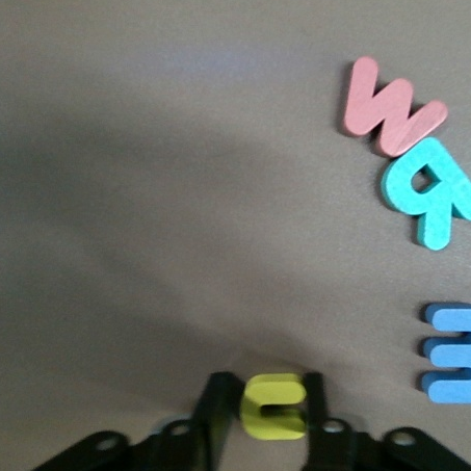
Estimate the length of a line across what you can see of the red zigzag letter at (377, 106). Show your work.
True span ≈ 3.0 cm
Edge pixels: (349, 89), (425, 136)
Apparent span = √((425 - 349)² + (136 - 89)²) = 89 px
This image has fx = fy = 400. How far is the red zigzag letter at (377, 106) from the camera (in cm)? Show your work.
Distance from the camera = focal length · true span / apparent span = 400 · 3.0 / 89 = 13.5 cm
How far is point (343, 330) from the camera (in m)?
0.154
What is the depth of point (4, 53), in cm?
14.3
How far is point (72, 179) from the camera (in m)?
0.148
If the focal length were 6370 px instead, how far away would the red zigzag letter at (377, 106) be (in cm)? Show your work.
Distance from the camera = focal length · true span / apparent span = 6370 · 3.0 / 89 = 214.7 cm
